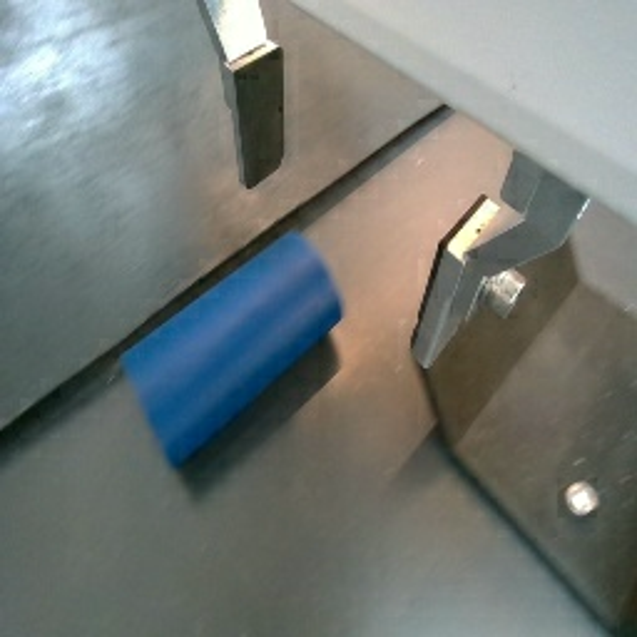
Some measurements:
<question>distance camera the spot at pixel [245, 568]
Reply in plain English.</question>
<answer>It's roughly 16.1 centimetres from the lens.</answer>
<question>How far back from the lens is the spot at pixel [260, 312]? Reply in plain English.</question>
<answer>The camera is 18.5 centimetres from the spot at pixel [260, 312].</answer>
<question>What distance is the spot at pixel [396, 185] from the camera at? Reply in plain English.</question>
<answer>28.6 centimetres.</answer>
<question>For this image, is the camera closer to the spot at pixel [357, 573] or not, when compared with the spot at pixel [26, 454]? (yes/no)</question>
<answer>yes</answer>
